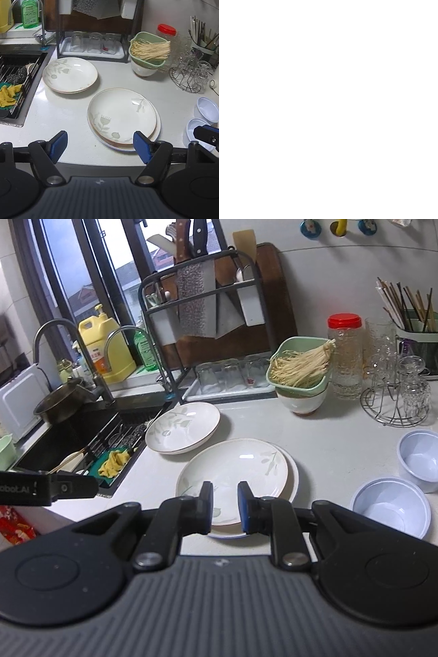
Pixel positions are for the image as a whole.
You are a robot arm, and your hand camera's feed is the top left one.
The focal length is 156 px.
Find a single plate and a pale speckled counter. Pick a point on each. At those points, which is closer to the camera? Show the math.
Single plate: pixel (70, 74), depth ≈ 53.1 cm
Pale speckled counter: pixel (68, 117), depth ≈ 41.5 cm
Comparison: 41.5 < 53.1
Closer: pale speckled counter
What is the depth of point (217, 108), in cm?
45.3
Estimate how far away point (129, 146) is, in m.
0.34
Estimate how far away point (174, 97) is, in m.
0.52
